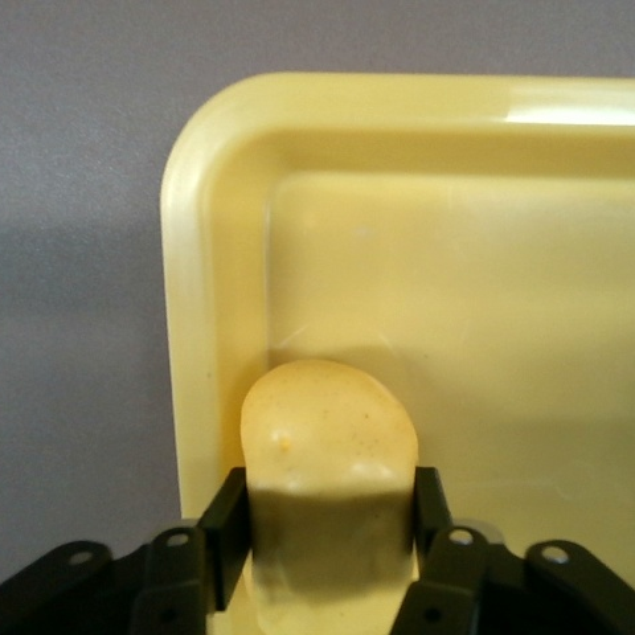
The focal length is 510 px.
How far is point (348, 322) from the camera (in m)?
0.18
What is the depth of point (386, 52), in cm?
16.2
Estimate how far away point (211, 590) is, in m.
0.11
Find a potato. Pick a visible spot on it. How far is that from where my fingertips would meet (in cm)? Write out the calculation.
Where the fingertips would meet: at (334, 517), depth ≈ 16.4 cm
Potato: at (330, 442), depth ≈ 13.7 cm
Ahead = object depth − fingertip depth = 13.7 − 16.4 = -2.7 cm
Right of the fingertips ≈ 0.1 cm
Down from the fingertips ≈ -3.0 cm
Total distance = √(ahead² + right² + down²) = √((-2.7)² + 0.1² + (-3.0)²) = 4.0 cm
